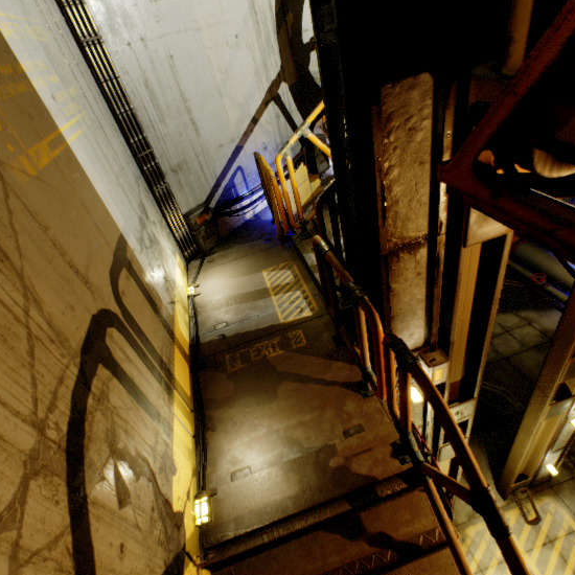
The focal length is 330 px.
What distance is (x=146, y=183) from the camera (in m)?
5.12

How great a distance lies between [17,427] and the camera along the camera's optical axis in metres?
1.42

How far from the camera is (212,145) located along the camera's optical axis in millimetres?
5809

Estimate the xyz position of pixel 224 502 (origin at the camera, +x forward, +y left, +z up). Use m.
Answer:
(2.96, 0.55, -1.85)

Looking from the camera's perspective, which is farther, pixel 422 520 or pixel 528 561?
pixel 528 561

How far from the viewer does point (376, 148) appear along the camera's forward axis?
2.10m

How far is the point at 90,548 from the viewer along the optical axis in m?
1.63

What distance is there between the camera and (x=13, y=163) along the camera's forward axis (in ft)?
6.40

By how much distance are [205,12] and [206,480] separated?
638cm

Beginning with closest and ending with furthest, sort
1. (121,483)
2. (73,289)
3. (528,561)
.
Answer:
1. (121,483)
2. (73,289)
3. (528,561)

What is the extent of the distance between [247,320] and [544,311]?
421 inches

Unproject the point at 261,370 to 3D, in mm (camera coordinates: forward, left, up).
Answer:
(3930, 305, -956)

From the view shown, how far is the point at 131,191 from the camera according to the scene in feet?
13.6

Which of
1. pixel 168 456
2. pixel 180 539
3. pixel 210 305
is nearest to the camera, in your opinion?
pixel 180 539

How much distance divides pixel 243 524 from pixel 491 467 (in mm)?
7578

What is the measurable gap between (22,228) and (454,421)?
2.61m

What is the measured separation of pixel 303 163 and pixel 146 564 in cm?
745

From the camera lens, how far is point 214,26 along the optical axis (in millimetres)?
5192

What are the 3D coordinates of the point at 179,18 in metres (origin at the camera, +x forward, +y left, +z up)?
(4.75, 1.61, 4.00)

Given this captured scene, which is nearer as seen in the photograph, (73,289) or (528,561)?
(73,289)

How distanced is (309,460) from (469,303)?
2.23 meters

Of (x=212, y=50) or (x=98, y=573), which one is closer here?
(x=98, y=573)

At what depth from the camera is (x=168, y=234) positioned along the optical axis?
5.46 m
